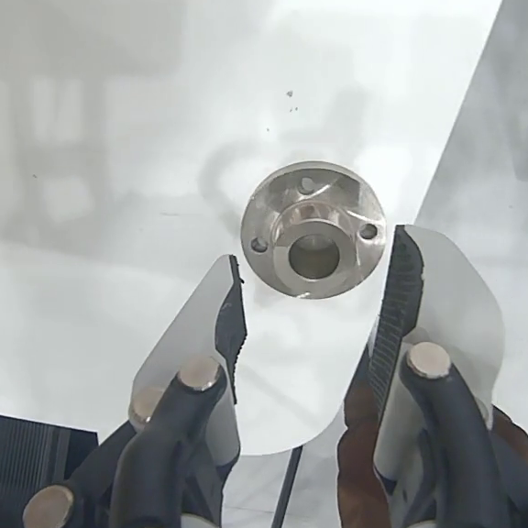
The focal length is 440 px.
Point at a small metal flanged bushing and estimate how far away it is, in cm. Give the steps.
Location: (313, 224)
Edges: (313, 161), (313, 298)
Size in the image = 298 - 161 = 137 px
Actual size ≈ 5.0 cm
Depth = focal length * actual size / size in the image = 440 * 5.0 / 137 = 16.1 cm
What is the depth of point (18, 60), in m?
0.143
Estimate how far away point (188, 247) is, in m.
0.179
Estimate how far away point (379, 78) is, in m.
0.148
